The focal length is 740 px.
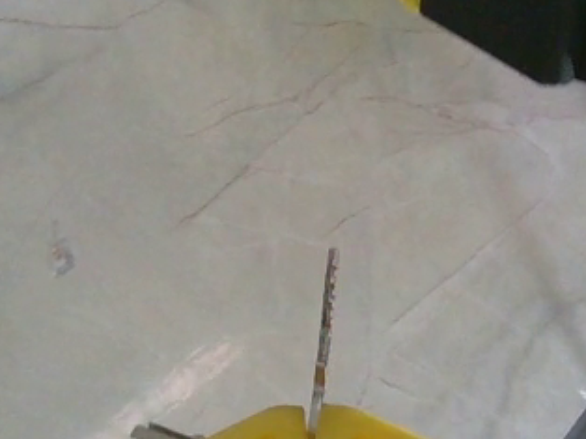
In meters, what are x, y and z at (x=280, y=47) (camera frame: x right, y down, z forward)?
(-0.003, -0.049, 0.206)

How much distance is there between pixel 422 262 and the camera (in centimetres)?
24.4

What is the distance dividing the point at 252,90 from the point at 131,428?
0.091m

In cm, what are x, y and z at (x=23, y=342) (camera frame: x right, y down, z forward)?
(-5.7, 2.6, 15.8)

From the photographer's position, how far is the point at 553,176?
301mm

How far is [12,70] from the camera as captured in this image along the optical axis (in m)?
0.156

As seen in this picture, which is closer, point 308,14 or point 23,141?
point 23,141

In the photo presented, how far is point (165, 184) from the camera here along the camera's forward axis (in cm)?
18.1

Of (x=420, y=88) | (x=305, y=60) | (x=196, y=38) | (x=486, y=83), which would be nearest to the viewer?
(x=196, y=38)

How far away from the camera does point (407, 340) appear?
9.39 inches

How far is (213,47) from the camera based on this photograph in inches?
7.51

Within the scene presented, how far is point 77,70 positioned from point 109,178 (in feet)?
0.084

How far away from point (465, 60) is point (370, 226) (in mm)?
80

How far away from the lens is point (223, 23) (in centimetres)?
19.3

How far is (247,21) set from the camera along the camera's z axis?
0.650ft

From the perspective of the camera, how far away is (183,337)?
183mm

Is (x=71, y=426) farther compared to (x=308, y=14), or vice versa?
(x=308, y=14)

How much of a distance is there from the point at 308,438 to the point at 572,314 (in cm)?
25.3

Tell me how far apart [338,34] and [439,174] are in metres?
0.063

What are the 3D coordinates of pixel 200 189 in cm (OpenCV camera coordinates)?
(-2.3, -0.8, 18.7)

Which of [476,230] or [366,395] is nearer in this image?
[366,395]

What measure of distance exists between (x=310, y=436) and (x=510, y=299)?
0.687 ft

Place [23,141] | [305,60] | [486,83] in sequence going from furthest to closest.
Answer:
[486,83]
[305,60]
[23,141]
